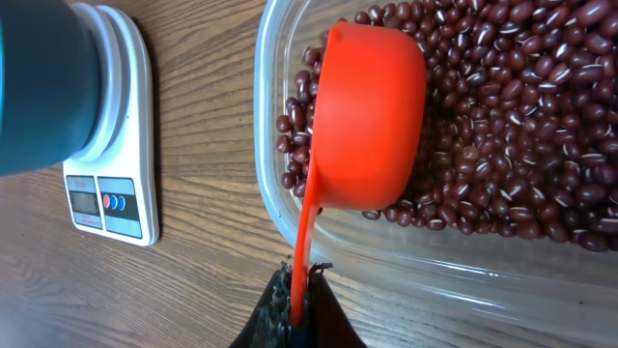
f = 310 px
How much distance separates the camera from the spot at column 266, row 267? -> 8.5 in.
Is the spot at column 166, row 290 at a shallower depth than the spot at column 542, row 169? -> No.
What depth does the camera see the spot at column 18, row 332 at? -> 20.4 in.
